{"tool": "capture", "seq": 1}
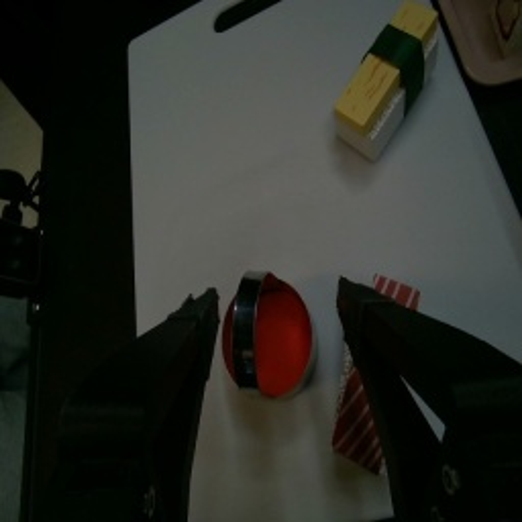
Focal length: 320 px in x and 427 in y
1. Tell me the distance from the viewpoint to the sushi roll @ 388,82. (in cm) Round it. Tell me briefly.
Around 20 cm.
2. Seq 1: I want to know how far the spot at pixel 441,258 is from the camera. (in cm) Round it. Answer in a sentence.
The spot at pixel 441,258 sits about 20 cm away.
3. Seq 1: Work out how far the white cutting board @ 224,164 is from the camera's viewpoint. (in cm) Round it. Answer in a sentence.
That's 27 cm.
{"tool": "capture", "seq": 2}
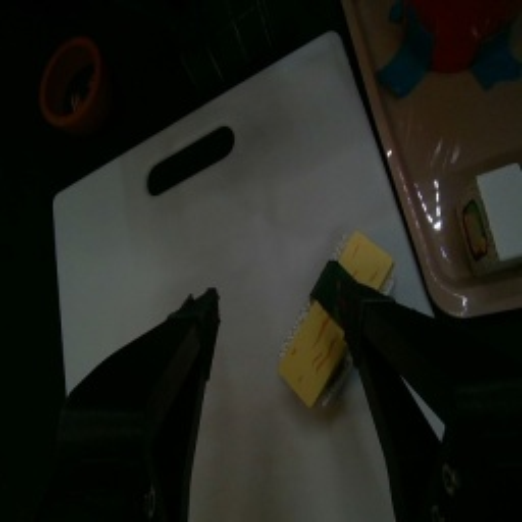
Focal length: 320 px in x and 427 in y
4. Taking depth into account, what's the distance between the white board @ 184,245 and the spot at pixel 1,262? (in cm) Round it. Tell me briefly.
About 19 cm apart.
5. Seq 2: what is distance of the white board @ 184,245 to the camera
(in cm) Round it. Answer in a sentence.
It's roughly 25 cm from the lens.
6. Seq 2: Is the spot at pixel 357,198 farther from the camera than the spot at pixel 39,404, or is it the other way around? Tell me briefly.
the spot at pixel 39,404
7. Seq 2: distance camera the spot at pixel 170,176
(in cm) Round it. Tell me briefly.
Maybe 26 cm.
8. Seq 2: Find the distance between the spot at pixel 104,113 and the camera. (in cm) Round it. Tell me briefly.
Looks like 29 cm.
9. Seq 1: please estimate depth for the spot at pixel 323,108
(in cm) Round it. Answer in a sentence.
The depth is 25 cm.
